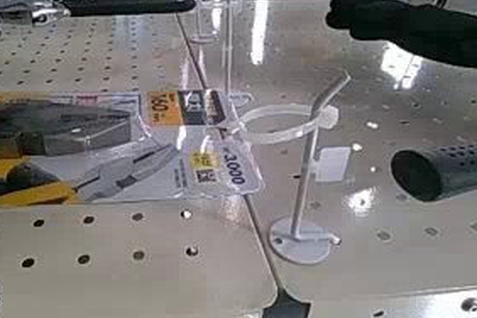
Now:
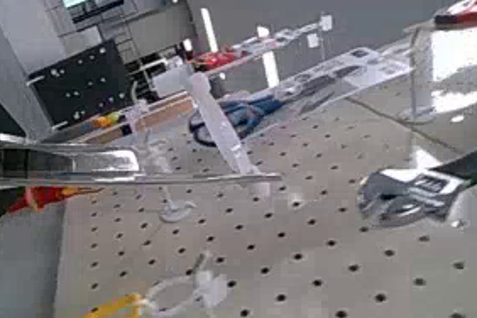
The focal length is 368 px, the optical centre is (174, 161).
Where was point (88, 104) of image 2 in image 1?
hidden
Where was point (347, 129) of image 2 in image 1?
[150, 34]
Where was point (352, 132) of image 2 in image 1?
[150, 37]
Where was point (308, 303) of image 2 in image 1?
out of view
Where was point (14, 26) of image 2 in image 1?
out of view
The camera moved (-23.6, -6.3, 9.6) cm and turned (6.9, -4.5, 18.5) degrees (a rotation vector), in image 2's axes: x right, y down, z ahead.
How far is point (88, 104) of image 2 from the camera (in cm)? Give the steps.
Same point in image 1: hidden, so can't triangulate
Estimated depth ≈ 437.1 cm
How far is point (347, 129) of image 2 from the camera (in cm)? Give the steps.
Same point in image 1: (150, 34)
Lens distortion: small
Corrected for the turn = (150, 34) rotated by (-6.9, 4.5, -18.5) degrees = (148, 91)
Parallax in x = 148 - 347 = -199 px
Pixels from centre = 148 - 174 = -26 px
Depth = (focal length × move right - pixels from centre × move ahead) / parallax = (368 × (-23.6) - (-26) × 9.6) / (-199) = (-8684.8 - (-249.6)) / (-199) = -8435.2 / (-199) = 42.4 cm
